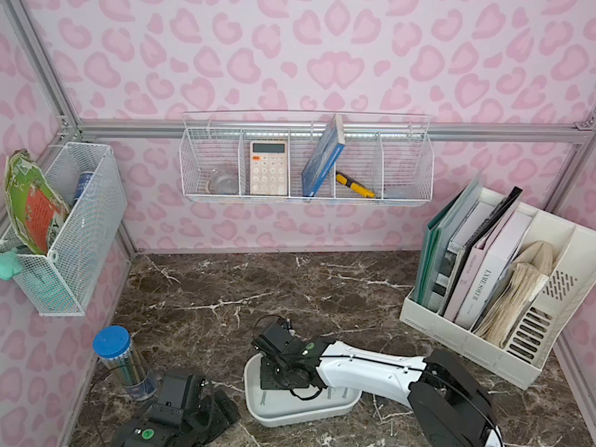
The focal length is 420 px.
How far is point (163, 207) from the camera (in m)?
1.166
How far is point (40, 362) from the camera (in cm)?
87.9
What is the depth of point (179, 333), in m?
1.053
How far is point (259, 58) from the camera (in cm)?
87.5
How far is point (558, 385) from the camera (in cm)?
95.5
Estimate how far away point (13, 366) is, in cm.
79.2
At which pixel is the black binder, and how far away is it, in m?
(512, 196), 0.900 m
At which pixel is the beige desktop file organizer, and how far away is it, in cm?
(501, 281), 88.9 cm
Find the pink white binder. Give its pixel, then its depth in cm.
(487, 261), 87.1 cm
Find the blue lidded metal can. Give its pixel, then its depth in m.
(114, 347), 0.784 m
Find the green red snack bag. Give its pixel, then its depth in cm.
(35, 207), 76.8 cm
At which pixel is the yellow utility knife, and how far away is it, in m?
(357, 187), 0.996 m
